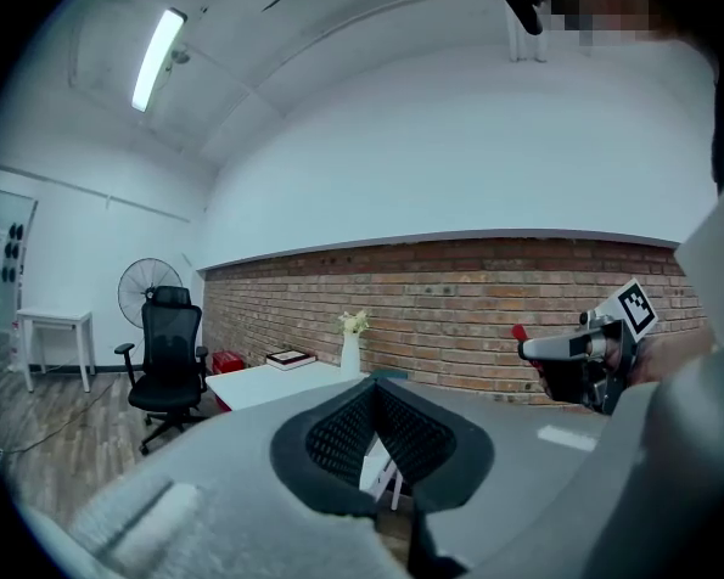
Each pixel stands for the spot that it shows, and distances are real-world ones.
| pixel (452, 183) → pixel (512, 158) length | 31.3 centimeters |
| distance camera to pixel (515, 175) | 55.3 centimeters |
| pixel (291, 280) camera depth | 128.0 centimeters |
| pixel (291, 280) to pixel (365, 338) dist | 70.1 centimeters |
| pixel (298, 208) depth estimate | 111.9 centimeters |
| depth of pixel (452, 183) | 68.5 centimeters |
